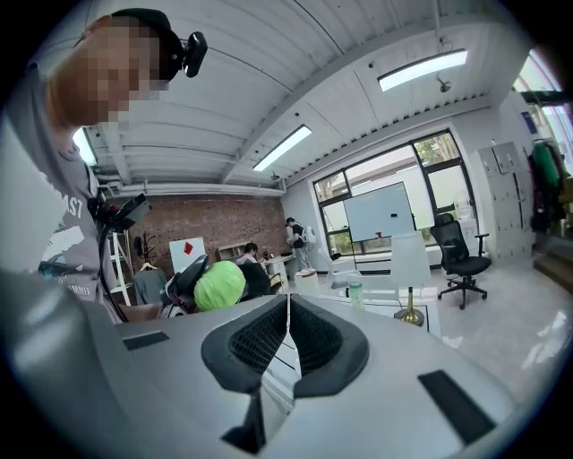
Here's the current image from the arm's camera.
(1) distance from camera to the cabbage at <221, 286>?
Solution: Approximately 19.0 cm
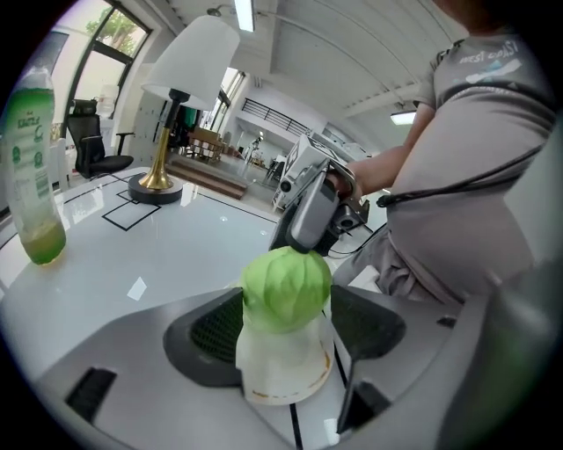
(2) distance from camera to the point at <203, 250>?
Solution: Approximately 19.5 cm
